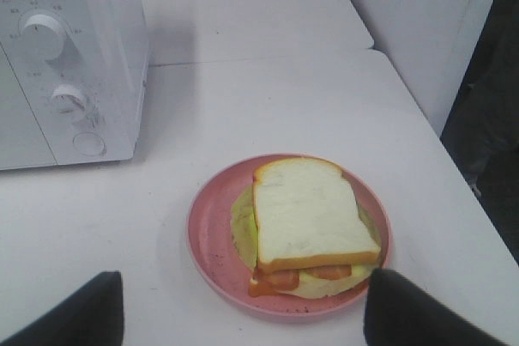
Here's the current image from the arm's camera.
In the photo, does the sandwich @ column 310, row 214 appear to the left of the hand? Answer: Nope.
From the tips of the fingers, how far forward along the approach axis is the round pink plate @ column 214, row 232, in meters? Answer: 0.32 m along the approach axis.
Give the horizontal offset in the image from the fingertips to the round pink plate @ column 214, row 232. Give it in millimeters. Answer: Just about 26 mm left.
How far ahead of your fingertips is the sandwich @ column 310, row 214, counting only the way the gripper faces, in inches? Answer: Estimated 11 in.
